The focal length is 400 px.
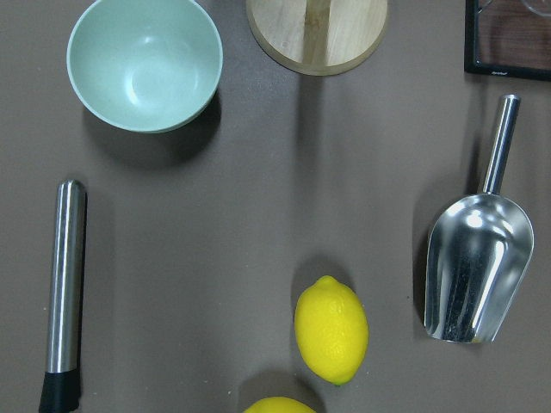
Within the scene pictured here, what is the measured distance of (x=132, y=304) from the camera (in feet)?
1.242

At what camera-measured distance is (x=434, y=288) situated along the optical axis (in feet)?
1.258

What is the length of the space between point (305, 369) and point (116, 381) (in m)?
0.177

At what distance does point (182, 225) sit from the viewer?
38.9 centimetres

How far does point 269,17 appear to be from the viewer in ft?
1.336

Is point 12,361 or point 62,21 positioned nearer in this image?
point 12,361

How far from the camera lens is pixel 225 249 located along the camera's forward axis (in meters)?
0.390

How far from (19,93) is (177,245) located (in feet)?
0.718

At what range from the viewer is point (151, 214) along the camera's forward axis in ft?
1.275

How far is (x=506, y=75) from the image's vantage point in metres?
0.424

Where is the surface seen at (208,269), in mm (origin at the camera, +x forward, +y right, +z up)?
(387, -66, -63)

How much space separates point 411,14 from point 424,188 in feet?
0.623

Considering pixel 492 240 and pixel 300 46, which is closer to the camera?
pixel 492 240

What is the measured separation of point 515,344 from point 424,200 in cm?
16.9

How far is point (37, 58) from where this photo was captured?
398mm

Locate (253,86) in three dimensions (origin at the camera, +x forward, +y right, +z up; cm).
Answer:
(40.9, -2.4, 12.2)

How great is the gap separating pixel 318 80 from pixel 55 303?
330mm

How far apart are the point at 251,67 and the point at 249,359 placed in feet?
0.955

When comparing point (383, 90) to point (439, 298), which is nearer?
point (439, 298)

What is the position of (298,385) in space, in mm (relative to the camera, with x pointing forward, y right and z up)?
(380, 21, -173)

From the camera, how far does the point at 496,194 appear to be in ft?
1.201
